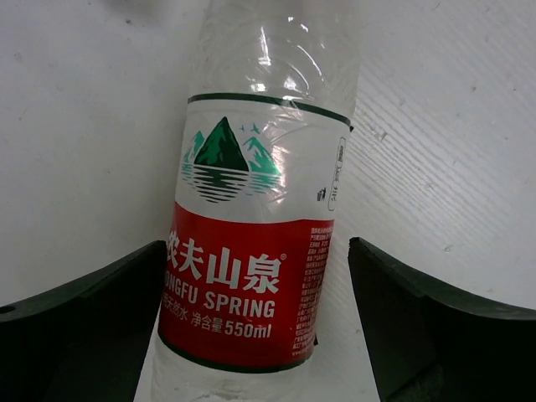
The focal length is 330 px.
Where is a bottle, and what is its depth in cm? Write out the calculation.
Pixel: (274, 87)
Endpoints: (176, 190), (333, 212)
Size in the image = sqrt((333 - 176)^2 + (212 - 190)^2) = 159 px
True size: about 5.7 cm
Distance = focal length * true size / size in the image = 330 * 5.7 / 159 = 11.8 cm
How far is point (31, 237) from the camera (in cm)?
16.6
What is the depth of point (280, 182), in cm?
10.8
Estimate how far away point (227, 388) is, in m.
0.112
